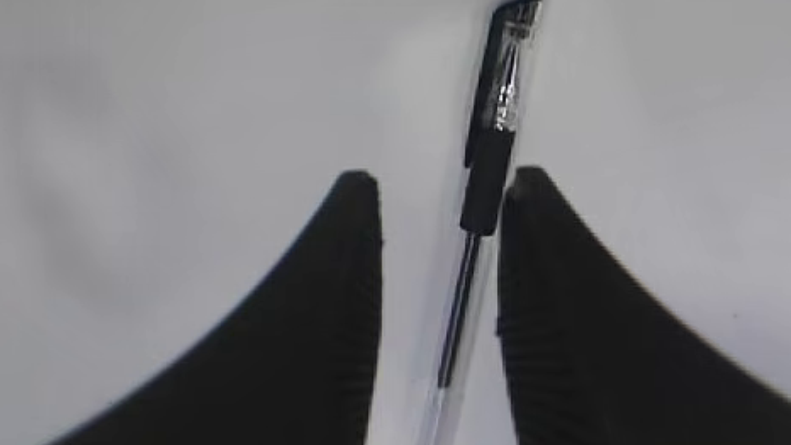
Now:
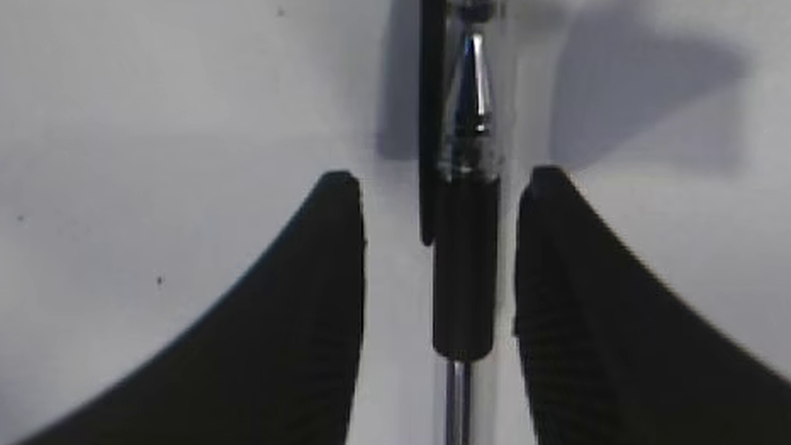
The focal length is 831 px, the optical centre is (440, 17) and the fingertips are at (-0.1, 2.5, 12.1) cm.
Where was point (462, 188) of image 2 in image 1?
[494, 130]
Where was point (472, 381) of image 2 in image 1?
[479, 248]
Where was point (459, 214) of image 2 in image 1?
[490, 145]
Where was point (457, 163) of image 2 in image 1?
[494, 117]
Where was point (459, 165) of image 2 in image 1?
[495, 118]
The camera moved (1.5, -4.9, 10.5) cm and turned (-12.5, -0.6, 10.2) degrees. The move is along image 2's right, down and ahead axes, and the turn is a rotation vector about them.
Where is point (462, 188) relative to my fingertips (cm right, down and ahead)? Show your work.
In image 1: (494, 130)
Lens distortion: small
Corrected for the turn = (494, 130) rotated by (12.5, 0.6, -10.2) degrees = (505, -63)
Shift in y = -63 - 188 = -251 px
Pixels from centre = -63 - 17 = -80 px
Depth = (focal length * move down - pixels from centre * move ahead) / shift = (831 * (-4.9) - (-80) * 10.5) / (-251) = (-4071.9 - (-840)) / (-251) = -3231.9 / (-251) = 12.9 cm
Right of the camera = (x - centre x) * depth / focal length = (462 - 440) * 12.9 / 831 = 0.3 cm
Down from the camera = (y - centre y) * depth / focal length = (188 - 17) * 12.9 / 831 = 2.7 cm
From the fingertips = (right, down, depth) - fingertips = (0.3, 2.7, 12.9) - (-0.1, 2.5, 12.1) = (0.4, 0.2, 0.8) cm
Between the fingers? maybe
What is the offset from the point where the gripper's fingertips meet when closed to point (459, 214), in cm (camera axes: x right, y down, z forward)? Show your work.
In image 1: (490, 145)
Lens distortion: small
Corrected for the turn = (490, 145) rotated by (12.5, 0.6, -10.2) degrees = (504, -48)
Shift in y = -48 - 214 = -262 px
Pixels from centre = -48 - 17 = -65 px
Depth = (focal length * move down - pixels from centre * move ahead) / shift = (831 * (-4.9) - (-65) * 10.5) / (-262) = (-4071.9 - (-682.5)) / (-262) = -3389.4 / (-262) = 12.9 cm
Right of the camera = (x - centre x) * depth / focal length = (459 - 440) * 12.9 / 831 = 0.3 cm
Down from the camera = (y - centre y) * depth / focal length = (214 - 17) * 12.9 / 831 = 3.1 cm
From the fingertips = (right, down, depth) - fingertips = (0.3, 3.1, 12.9) - (-0.1, 2.5, 12.1) = (0.4, 0.6, 0.8) cm
Between the fingers? yes
